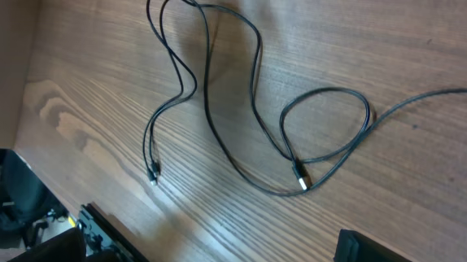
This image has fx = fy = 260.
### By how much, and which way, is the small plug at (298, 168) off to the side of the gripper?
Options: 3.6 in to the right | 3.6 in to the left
3.6 in to the right

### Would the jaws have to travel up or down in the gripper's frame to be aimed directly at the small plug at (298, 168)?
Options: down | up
down

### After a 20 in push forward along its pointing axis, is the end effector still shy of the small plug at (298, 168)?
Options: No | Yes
No

